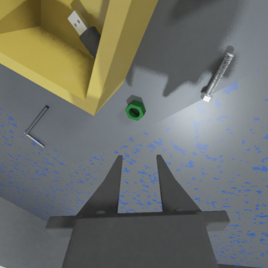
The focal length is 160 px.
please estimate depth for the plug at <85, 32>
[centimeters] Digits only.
10.8
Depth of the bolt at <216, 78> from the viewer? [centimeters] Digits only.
10.7
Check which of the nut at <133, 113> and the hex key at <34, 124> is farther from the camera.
hex key
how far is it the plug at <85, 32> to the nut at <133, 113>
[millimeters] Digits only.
73
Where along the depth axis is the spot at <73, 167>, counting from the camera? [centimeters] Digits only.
27.3
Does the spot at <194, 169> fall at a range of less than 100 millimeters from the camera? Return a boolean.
False
